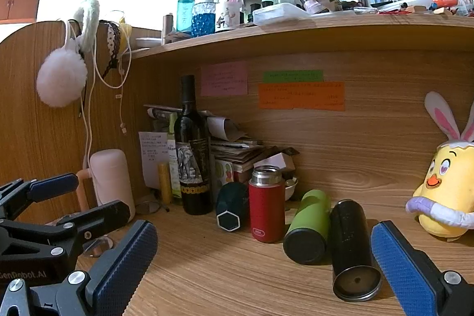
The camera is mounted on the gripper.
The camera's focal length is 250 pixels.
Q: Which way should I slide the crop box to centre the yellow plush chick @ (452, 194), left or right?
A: right
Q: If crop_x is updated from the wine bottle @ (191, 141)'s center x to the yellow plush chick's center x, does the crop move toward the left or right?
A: right
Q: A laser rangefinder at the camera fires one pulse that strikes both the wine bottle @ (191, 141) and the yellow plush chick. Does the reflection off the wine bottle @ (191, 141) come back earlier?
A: no
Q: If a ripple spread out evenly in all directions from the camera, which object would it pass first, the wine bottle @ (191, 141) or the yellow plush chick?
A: the yellow plush chick
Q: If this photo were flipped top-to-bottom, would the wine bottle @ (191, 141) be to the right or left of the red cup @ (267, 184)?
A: left
